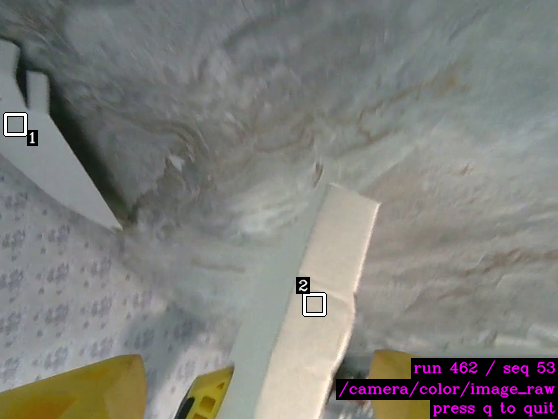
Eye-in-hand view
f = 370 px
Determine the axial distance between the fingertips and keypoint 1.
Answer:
approx. 35.6 centimetres
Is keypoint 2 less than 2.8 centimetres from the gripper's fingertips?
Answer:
no
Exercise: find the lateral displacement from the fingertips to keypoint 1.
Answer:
left by 26.7 centimetres
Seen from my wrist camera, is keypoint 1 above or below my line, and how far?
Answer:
up by 0.2 centimetres
